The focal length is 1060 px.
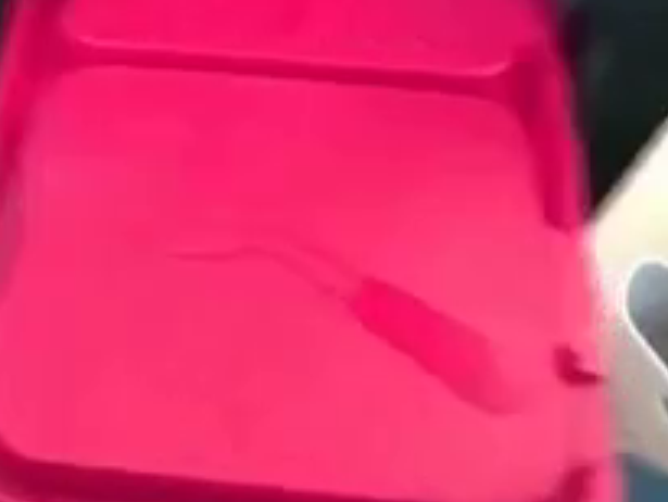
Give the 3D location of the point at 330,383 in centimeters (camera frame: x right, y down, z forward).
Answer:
(-0.1, 0.8, 7.0)

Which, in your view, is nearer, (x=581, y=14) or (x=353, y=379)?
(x=353, y=379)

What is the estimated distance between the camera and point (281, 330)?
7.1cm

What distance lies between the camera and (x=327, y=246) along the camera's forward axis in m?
0.075

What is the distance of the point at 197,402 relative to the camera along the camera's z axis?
67 millimetres

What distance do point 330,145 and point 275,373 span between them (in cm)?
1.9

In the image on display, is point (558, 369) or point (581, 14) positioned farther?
point (581, 14)

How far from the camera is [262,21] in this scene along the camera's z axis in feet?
0.279

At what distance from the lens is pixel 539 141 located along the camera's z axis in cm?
8.5

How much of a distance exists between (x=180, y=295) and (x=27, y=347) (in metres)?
0.011

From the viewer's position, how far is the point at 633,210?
50.4 centimetres

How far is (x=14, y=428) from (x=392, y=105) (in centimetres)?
3.7

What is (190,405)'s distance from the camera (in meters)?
0.067

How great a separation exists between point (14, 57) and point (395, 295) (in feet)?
0.113

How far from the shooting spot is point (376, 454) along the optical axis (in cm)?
6.8

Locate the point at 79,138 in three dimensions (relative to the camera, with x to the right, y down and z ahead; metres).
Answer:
(-0.019, -0.008, 0.076)

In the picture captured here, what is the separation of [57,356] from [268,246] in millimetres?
17

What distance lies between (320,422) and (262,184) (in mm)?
18

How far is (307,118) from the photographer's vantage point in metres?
0.081

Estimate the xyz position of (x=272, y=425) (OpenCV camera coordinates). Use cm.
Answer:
(-0.4, 1.1, 6.7)
